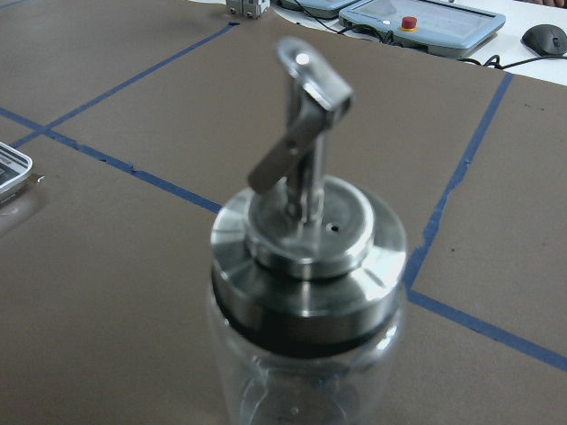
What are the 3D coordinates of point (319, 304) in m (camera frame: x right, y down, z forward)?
(0.008, 0.021, 0.096)

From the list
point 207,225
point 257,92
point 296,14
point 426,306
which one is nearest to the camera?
point 426,306

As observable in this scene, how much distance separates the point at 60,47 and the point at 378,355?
65.1cm

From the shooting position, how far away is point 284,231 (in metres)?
0.101

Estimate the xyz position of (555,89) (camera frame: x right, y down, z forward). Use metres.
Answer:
(0.335, -0.152, 0.510)

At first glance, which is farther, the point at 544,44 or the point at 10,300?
the point at 544,44

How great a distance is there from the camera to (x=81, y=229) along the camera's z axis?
1.097ft

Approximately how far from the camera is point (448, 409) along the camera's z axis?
0.772 feet

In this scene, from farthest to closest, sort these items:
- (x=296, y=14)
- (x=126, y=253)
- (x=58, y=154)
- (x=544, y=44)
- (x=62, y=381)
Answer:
(x=296, y=14) > (x=544, y=44) > (x=58, y=154) > (x=126, y=253) > (x=62, y=381)

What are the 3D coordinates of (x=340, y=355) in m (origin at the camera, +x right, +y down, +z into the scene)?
(0.014, 0.036, 0.104)

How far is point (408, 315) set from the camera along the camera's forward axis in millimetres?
279

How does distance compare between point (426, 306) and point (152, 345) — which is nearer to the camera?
point (152, 345)

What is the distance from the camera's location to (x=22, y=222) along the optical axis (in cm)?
33.9

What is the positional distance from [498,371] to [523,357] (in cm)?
2.2

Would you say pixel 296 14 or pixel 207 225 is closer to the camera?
pixel 207 225

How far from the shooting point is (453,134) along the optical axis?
437mm

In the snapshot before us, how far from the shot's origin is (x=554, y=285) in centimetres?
29.8

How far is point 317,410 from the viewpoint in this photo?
11.8cm

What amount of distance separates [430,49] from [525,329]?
66.2 centimetres

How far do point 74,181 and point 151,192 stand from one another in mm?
75

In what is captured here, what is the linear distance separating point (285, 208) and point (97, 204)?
11.67 inches

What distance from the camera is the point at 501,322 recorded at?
0.907ft

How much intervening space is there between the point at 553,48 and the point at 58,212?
0.901 metres
